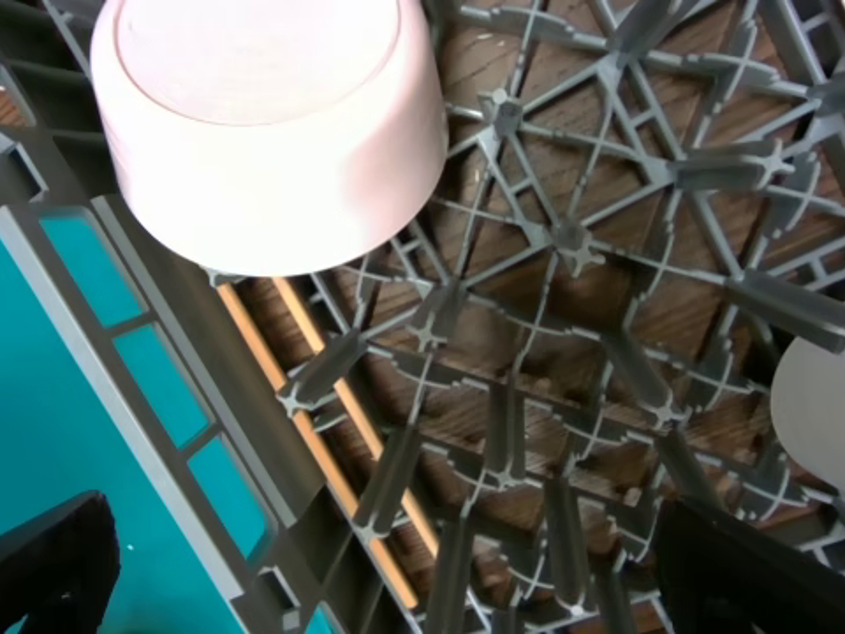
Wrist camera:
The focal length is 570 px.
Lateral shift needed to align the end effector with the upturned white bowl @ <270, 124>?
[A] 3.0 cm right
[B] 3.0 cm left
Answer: B
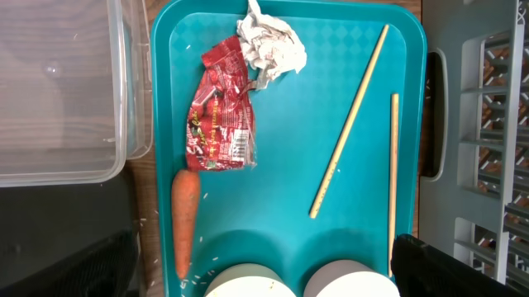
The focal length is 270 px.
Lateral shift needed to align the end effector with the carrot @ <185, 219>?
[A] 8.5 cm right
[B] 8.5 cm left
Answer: B
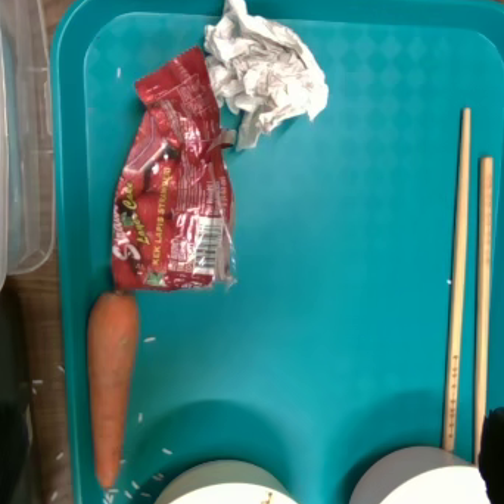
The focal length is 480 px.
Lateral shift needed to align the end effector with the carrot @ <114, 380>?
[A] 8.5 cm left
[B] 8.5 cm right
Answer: A
